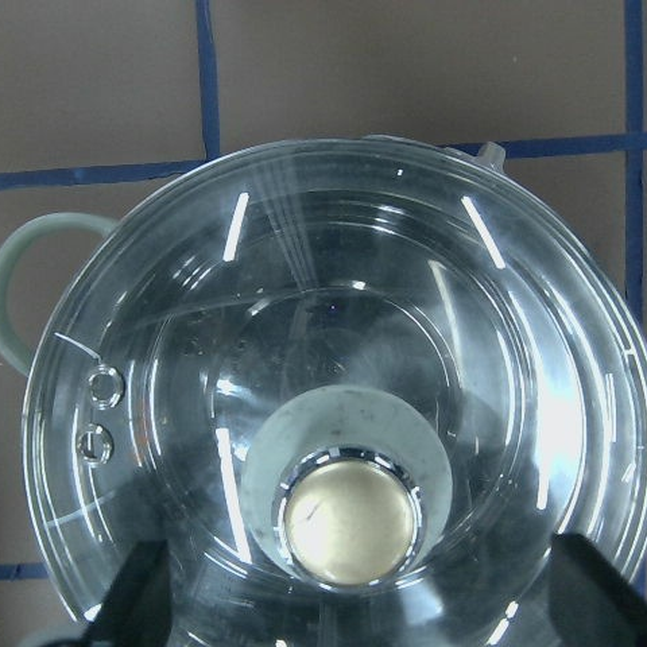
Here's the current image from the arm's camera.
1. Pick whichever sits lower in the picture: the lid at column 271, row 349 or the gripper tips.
The gripper tips.
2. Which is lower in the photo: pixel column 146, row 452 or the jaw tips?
The jaw tips.
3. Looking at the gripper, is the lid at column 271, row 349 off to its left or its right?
Left.
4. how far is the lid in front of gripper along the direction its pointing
~11.4 centimeters.
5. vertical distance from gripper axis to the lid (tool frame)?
Up: 3.7 centimeters.
